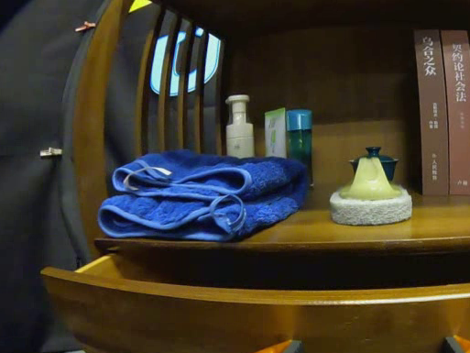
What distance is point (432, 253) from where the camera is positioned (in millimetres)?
160

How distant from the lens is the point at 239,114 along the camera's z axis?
47.7 cm

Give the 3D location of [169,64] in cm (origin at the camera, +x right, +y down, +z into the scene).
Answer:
(-11.7, -18.9, 41.9)

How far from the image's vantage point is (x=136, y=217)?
0.266m

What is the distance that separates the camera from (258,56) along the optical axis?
576mm

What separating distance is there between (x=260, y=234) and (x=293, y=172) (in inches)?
4.33

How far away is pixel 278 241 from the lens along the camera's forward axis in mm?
211

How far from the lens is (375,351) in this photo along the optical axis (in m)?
0.107

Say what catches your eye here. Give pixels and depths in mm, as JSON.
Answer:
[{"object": "countertop", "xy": [456, 227], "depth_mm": 174}]

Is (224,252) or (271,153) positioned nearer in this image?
(224,252)

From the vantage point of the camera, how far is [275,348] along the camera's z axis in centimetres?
11.8

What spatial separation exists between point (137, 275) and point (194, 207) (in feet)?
0.437

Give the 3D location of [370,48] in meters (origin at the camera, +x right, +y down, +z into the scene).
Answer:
(0.218, -0.285, 0.480)

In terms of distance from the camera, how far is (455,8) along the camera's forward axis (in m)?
0.333

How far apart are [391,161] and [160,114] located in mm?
336

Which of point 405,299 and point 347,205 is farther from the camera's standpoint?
point 347,205

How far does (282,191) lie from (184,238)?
0.117 metres

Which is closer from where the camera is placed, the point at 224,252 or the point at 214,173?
the point at 224,252
